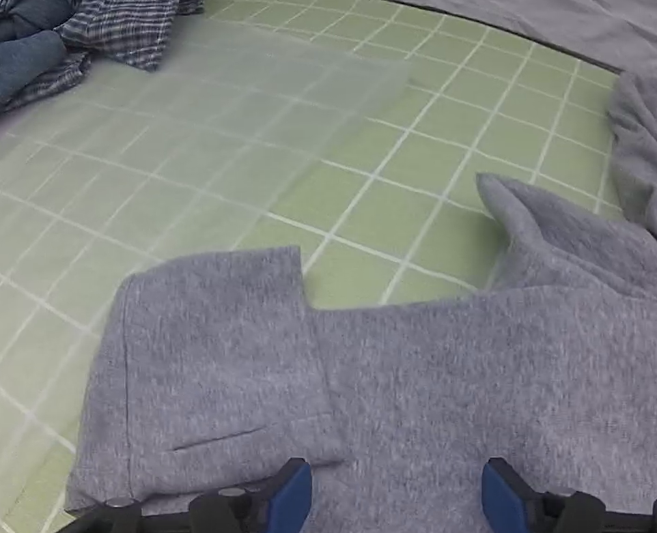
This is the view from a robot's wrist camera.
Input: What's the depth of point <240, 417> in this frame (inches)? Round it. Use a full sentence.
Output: Point <240, 417> appears at a camera distance of 6 inches.
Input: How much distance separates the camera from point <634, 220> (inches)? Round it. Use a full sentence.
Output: Point <634, 220> sits 9 inches from the camera.
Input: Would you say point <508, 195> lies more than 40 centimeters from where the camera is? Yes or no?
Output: No
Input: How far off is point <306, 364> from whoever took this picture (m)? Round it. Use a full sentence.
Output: The distance from the camera to point <306, 364> is 0.18 meters.
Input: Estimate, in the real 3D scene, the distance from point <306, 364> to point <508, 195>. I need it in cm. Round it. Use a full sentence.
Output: In the real scene, point <306, 364> and point <508, 195> are separated by 11 centimeters, point to point.
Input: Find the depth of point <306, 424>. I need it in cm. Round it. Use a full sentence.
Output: Relative to the camera, point <306, 424> sits at a depth of 16 centimeters.
